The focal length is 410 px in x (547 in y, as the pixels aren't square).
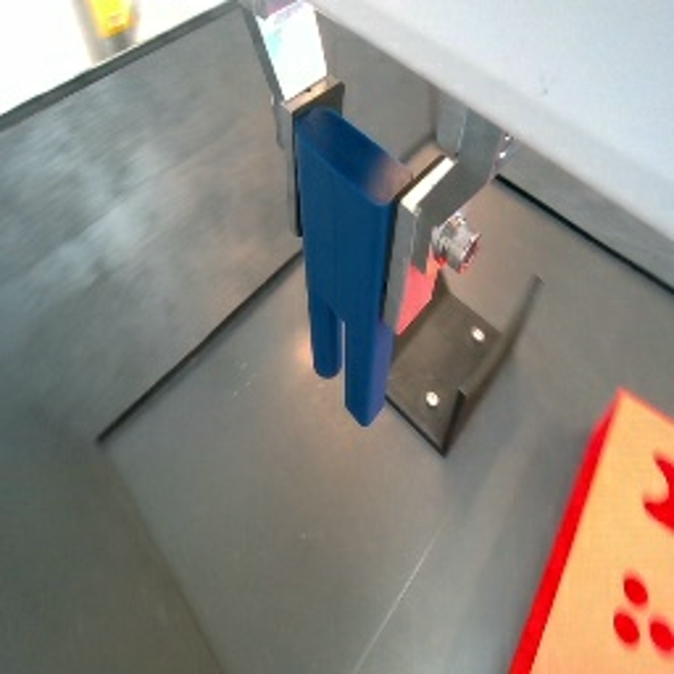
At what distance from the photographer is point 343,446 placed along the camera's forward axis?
35.9 centimetres

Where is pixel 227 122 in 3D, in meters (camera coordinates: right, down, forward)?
(-0.105, -0.169, 0.424)

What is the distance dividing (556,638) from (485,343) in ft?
0.665

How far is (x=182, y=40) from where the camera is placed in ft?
1.332

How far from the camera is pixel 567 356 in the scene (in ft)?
1.306

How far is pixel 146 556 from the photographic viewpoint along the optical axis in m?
0.303

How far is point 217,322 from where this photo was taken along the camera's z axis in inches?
16.19

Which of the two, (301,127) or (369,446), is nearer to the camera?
(301,127)

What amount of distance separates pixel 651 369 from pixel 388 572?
11.64 inches

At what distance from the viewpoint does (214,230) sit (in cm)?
41.3

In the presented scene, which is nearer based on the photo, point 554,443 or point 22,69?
point 554,443

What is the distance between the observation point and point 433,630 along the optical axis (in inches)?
11.46

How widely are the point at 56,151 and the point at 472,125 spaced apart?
0.376 metres

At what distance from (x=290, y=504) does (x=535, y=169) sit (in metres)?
0.415

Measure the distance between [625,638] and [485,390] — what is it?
0.170 meters

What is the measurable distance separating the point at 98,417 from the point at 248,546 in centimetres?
15.9

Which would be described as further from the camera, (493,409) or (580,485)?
(493,409)

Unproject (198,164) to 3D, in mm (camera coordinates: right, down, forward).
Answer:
(-129, -131, 408)

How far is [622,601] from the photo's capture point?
0.252 m

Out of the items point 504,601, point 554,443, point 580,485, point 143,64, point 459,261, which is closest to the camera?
point 459,261

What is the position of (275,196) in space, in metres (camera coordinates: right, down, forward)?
(-0.059, -0.117, 0.448)

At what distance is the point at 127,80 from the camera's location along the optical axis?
1.243 feet

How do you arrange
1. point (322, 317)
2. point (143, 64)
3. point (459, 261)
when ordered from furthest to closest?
point (143, 64), point (322, 317), point (459, 261)
